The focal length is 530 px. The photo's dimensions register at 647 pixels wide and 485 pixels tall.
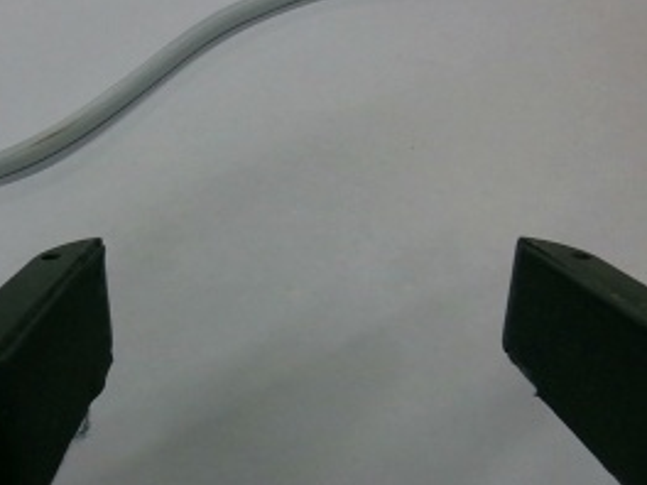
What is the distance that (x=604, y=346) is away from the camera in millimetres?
79

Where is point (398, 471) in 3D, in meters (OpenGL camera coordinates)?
(0.017, -0.052, -0.125)

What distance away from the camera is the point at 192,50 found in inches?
7.18

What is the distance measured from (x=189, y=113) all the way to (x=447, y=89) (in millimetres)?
84

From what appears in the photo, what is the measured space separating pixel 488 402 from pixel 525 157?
0.074 meters

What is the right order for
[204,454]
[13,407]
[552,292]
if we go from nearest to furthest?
[13,407] < [552,292] < [204,454]

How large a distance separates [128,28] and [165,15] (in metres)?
0.014

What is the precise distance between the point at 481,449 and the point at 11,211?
14.5cm

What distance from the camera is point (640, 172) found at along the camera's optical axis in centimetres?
16.4

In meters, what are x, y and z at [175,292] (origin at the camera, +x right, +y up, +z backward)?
(-0.041, -0.014, -0.143)

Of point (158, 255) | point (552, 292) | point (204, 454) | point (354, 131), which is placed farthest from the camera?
point (354, 131)

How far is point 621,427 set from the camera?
0.078 metres

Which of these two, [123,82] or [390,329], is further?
[123,82]

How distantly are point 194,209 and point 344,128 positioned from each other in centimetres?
5.3

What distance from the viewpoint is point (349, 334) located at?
139 mm

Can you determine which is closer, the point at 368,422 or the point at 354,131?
the point at 368,422

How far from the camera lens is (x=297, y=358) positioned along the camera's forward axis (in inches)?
5.35

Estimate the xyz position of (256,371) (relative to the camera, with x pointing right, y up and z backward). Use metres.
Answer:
(-0.017, -0.032, -0.134)

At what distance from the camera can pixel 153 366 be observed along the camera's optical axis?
134mm

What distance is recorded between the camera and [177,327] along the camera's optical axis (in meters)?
0.139

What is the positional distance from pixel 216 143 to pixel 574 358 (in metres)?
0.118

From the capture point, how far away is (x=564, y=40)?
187 millimetres
